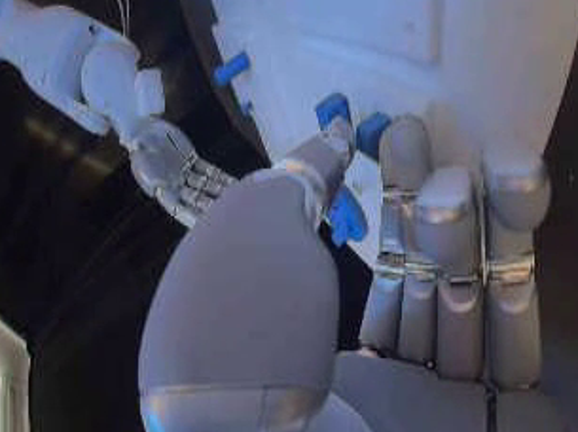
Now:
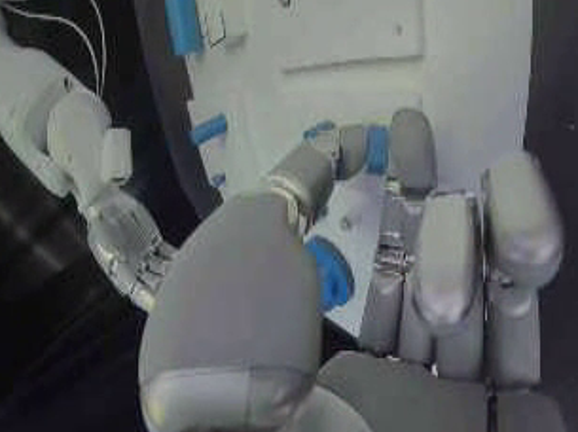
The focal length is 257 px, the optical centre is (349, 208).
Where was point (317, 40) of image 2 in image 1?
[328, 11]
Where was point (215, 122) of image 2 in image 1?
[238, 60]
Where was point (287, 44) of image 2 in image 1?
[299, 5]
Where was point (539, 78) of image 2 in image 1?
[566, 129]
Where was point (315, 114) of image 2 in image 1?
[333, 79]
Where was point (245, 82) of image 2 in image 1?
[264, 26]
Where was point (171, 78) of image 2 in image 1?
out of view
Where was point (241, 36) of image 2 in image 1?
out of view
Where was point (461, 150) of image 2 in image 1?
[470, 164]
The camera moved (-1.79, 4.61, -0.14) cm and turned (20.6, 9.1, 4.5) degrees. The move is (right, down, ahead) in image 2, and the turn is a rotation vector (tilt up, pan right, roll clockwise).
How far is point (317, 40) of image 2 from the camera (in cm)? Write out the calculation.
Same point in image 1: (328, 11)
Lens distortion: too large to triangulate
Estimated depth ~ 14.2 cm
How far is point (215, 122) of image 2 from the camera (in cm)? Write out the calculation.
Same point in image 1: (238, 60)
Lens distortion: too large to triangulate
Estimated depth ~ 23.1 cm
